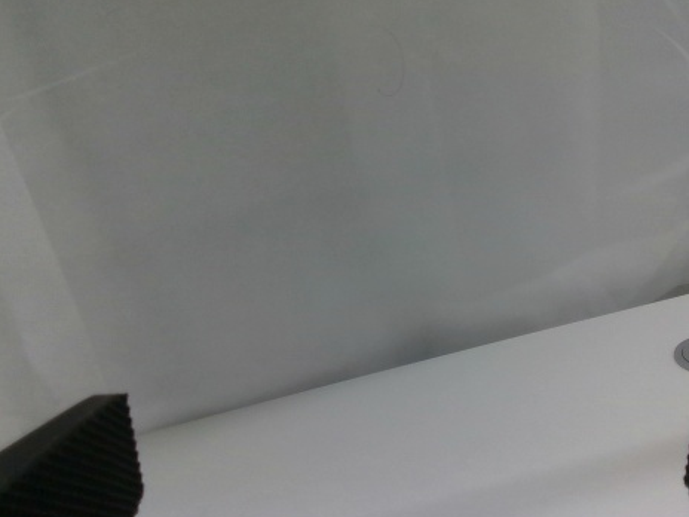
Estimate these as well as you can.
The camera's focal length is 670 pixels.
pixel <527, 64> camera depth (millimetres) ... 555
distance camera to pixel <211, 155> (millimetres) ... 563
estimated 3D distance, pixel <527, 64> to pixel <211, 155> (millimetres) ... 274
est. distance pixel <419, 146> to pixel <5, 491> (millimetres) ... 509
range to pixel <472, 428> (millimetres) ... 492
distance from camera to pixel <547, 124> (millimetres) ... 573
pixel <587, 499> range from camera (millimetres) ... 394
